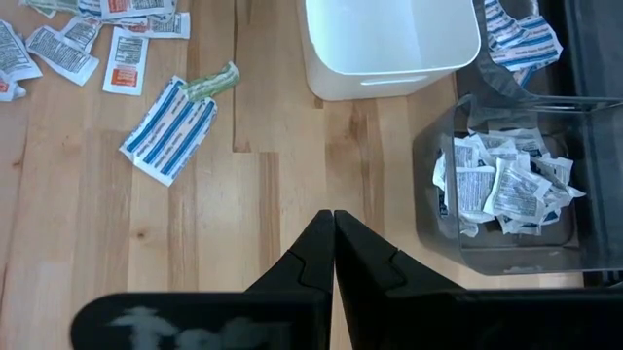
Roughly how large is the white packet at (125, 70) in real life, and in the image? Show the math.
Physical span: about 5.8 cm
Edges: (122, 93), (131, 34)
Apparent span = sqrt((131 - 122)^2 + (93 - 34)^2) = 60 px
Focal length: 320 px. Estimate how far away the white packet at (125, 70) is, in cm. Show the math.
Distance from the camera = focal length * physical span / apparent span = 320 * 5.8 / 60 = 30.9 cm
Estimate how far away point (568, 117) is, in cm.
31.3
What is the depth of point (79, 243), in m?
0.266
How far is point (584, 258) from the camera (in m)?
0.320
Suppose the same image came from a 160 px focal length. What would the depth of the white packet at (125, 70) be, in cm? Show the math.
Distance from the camera = focal length * physical span / apparent span = 160 * 5.8 / 60 = 15.5 cm
